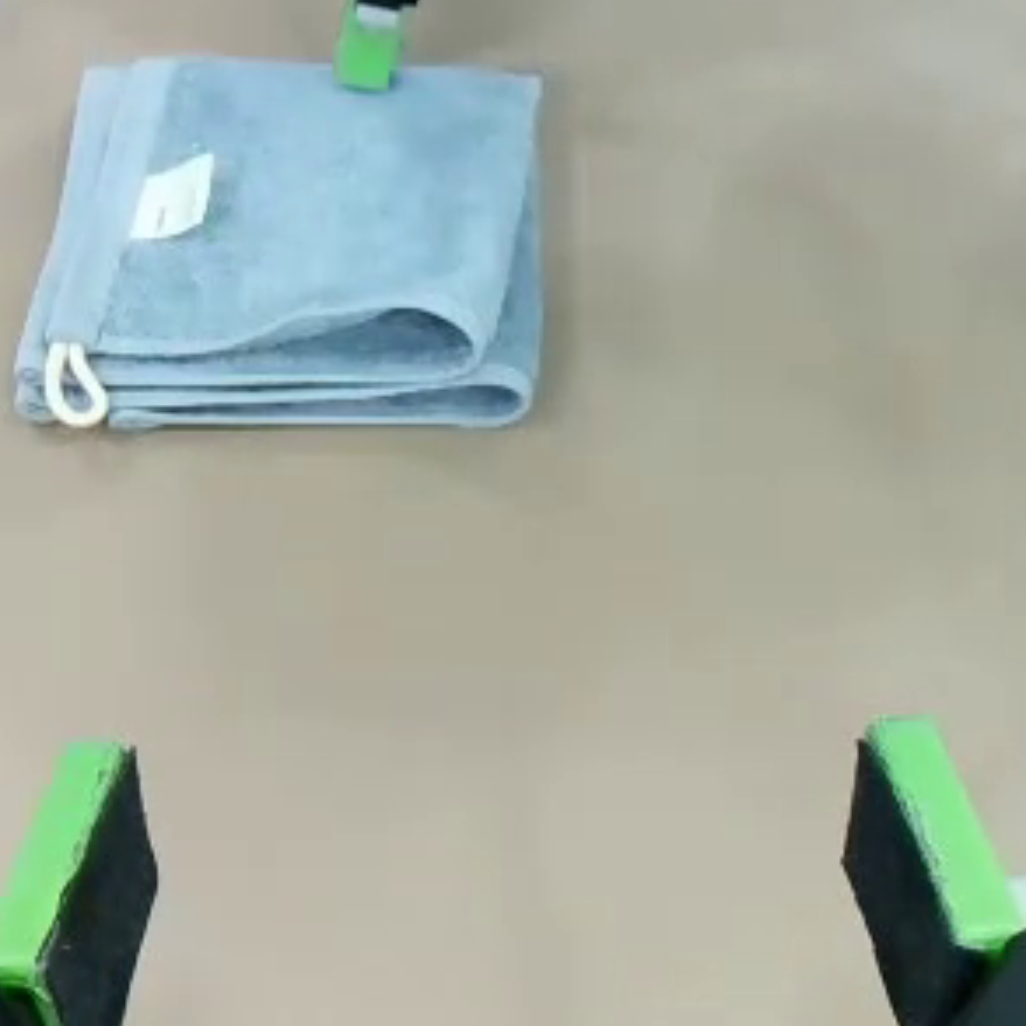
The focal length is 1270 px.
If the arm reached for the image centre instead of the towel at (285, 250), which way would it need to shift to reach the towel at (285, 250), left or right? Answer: left
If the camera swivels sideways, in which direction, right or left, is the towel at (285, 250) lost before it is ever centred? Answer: right
